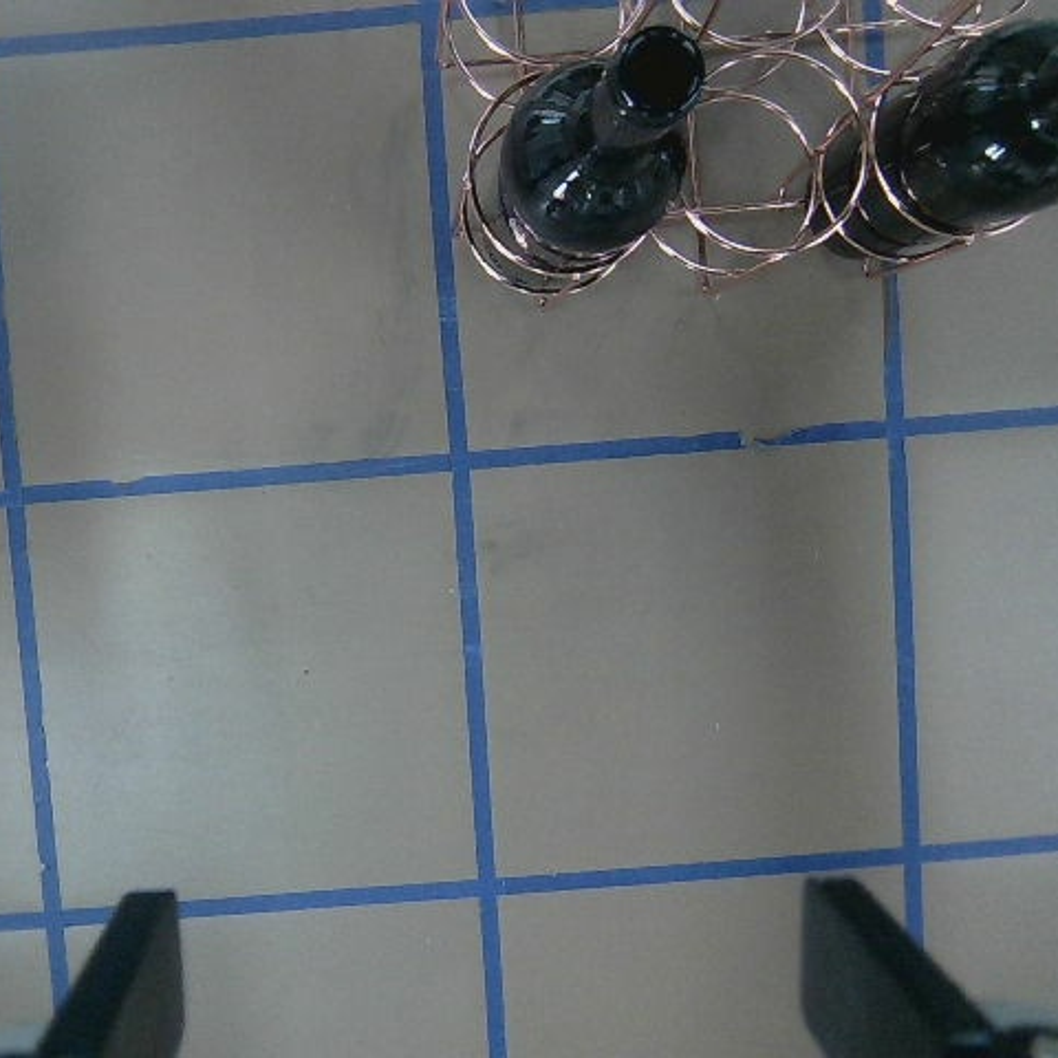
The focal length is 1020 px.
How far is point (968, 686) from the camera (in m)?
0.562
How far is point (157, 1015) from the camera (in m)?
0.131
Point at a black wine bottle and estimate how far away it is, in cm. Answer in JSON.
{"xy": [591, 148], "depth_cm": 35.7}
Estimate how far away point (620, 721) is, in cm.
56.4
